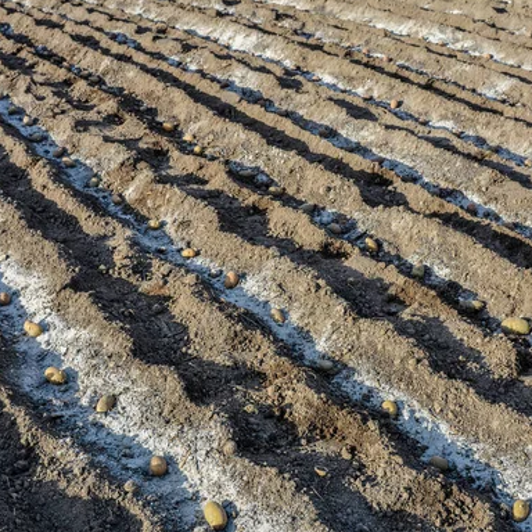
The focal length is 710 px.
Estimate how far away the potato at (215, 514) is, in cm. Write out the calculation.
Edge pixels: (215, 501), (215, 531)
Physical size ~ 12.6 cm
Size in pixels = 531 - 501 = 30 px
Depth = focal length * physical size / size in pixels = 710 * 12.6 / 30 = 298.2 cm
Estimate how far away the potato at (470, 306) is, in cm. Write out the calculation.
Edge pixels: (459, 304), (484, 306)
Physical size ~ 15.4 cm
Size in pixels = sqrt((484 - 459)**2 + (306 - 304)**2) = 25 px
Depth = focal length * physical size / size in pixels = 710 * 15.4 / 25 = 437.4 cm
